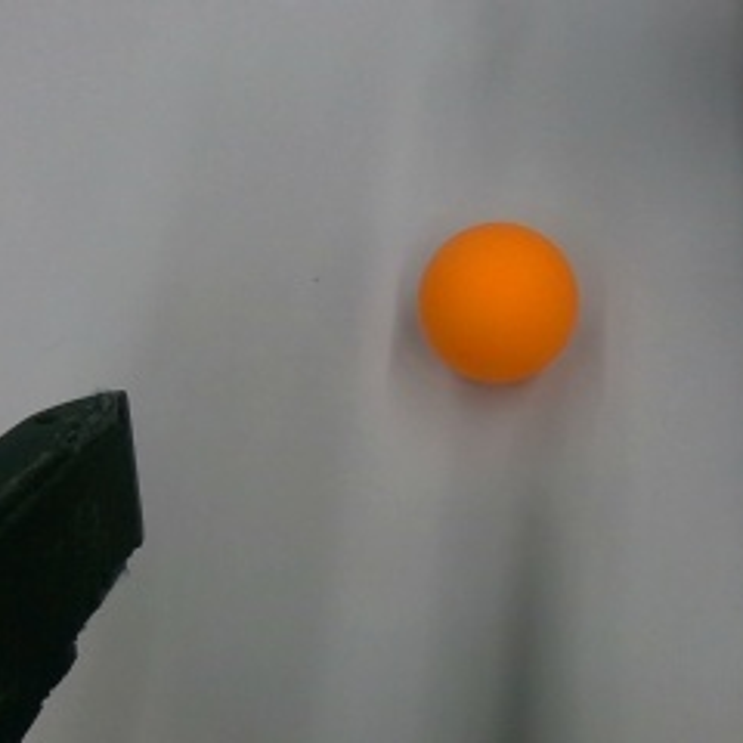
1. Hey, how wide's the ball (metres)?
0.038
